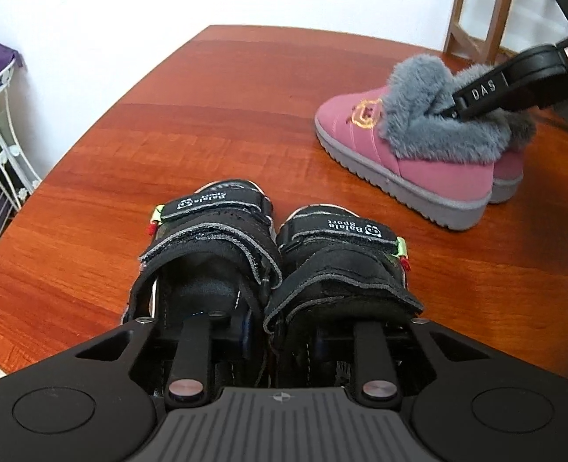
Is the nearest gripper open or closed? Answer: The nearest gripper is open.
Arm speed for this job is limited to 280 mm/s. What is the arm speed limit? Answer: The arm speed limit is 280 mm/s.
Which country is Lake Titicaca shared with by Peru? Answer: Bolivia
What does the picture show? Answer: A gripper is near a pair of black shoes on a reddish-brown wooden surface, with pink, grey-trimmed footwear and another black gripper behind them.
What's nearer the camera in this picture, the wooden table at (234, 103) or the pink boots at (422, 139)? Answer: the pink boots
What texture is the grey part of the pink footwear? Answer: Soft and fluffy
